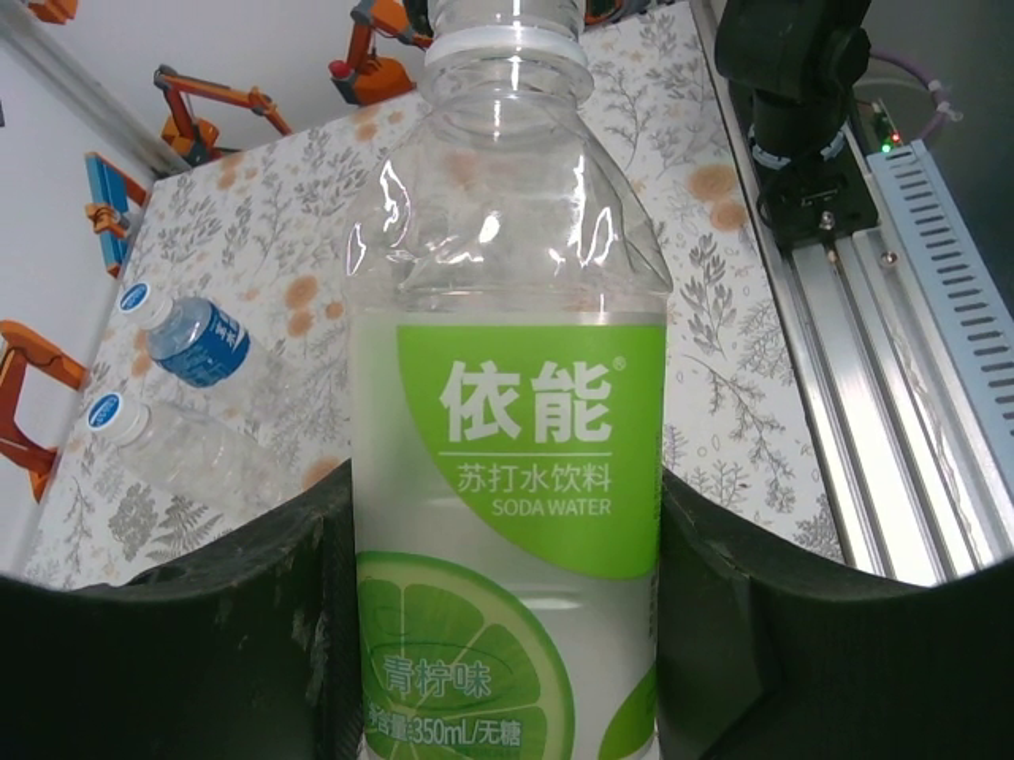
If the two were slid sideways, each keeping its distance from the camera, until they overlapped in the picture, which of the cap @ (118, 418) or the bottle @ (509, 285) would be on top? the bottle
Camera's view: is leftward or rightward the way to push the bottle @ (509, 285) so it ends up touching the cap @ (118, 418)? leftward
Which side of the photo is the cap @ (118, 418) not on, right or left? right
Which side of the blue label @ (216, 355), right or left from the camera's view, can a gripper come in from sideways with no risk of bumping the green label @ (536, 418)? left
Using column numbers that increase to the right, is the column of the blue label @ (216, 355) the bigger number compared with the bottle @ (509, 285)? no
